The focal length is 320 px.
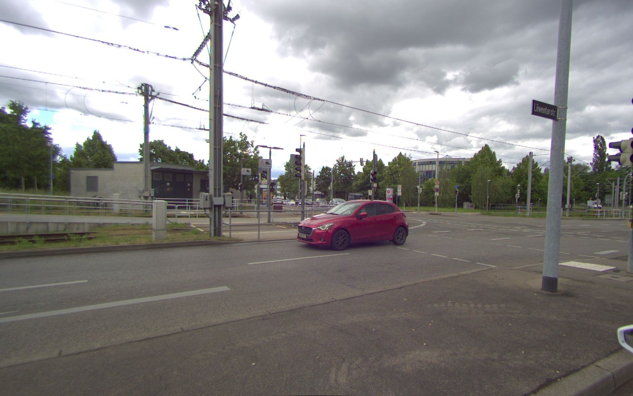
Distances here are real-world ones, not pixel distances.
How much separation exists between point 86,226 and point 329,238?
10.9m

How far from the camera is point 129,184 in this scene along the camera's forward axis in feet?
88.8

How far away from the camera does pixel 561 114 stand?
5064 mm

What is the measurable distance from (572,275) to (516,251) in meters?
2.98

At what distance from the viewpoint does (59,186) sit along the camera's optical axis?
33.1 meters

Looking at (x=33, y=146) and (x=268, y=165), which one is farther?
(x=33, y=146)

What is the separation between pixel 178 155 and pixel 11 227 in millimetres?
47792

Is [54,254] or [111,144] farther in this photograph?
[111,144]

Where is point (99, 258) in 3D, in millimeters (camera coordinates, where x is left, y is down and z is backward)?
(5005, 1275, -7403)

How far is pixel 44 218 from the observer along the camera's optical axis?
13160mm

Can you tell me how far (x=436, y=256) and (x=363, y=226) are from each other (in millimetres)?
2444

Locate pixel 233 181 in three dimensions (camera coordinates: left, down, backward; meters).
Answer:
(8.97, -1.92, -33.99)

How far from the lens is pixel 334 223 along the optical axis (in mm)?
9924

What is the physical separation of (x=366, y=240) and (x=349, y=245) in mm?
1240

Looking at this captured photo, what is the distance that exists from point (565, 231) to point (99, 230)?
70.1 ft

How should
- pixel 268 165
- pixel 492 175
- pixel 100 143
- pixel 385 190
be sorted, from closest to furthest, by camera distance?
pixel 268 165 < pixel 100 143 < pixel 492 175 < pixel 385 190

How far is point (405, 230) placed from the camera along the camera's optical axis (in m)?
11.2

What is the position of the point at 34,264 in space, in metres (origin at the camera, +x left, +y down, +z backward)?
(5.85, 1.27, -6.68)

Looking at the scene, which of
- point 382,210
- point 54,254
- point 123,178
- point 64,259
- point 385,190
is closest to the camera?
point 64,259

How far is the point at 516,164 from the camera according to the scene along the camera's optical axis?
6782 centimetres

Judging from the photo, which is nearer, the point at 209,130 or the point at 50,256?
the point at 50,256

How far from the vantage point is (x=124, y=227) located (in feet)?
43.9

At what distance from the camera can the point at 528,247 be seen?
1023cm
